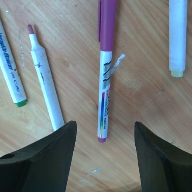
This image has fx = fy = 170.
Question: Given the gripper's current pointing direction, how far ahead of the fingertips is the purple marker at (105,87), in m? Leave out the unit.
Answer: 0.031

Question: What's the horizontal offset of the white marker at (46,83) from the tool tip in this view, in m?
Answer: left 0.057

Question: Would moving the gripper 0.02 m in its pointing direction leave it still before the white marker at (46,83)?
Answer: Yes

